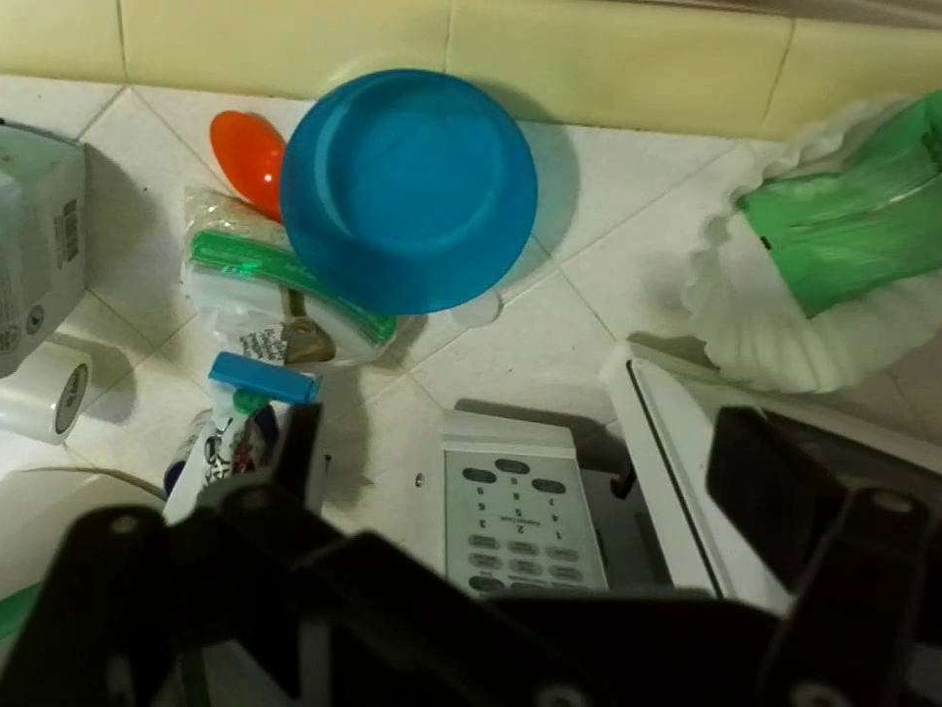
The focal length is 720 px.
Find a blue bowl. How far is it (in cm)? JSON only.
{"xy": [408, 190], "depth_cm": 37.7}
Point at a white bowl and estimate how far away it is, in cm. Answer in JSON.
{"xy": [787, 339], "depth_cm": 38.6}
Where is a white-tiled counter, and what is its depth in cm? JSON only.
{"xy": [648, 187], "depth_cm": 36.9}
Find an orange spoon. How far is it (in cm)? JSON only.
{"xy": [249, 158], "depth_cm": 36.4}
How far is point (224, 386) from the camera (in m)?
0.360
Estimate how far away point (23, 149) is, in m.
0.343
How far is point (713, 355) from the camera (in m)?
0.366
